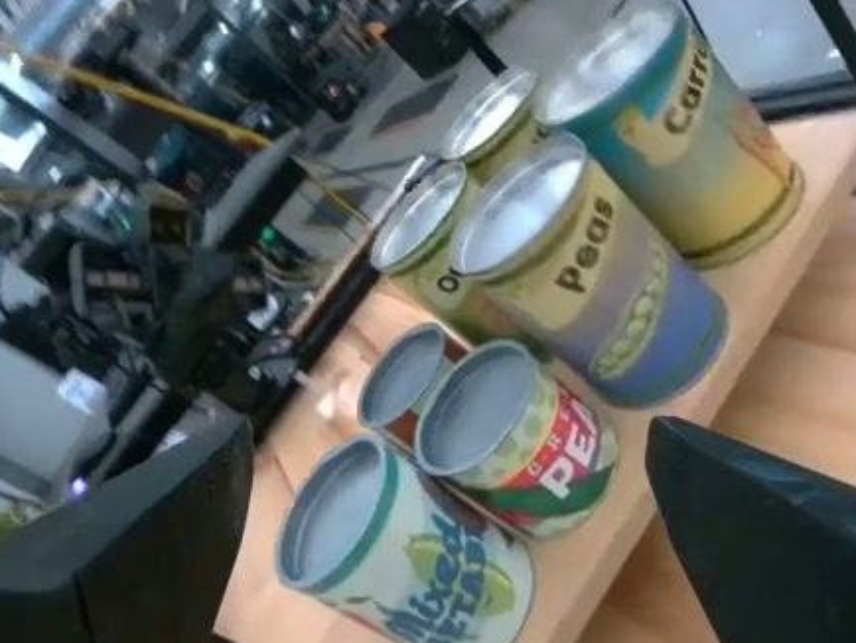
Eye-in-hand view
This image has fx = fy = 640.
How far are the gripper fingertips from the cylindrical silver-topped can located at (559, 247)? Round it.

14 cm

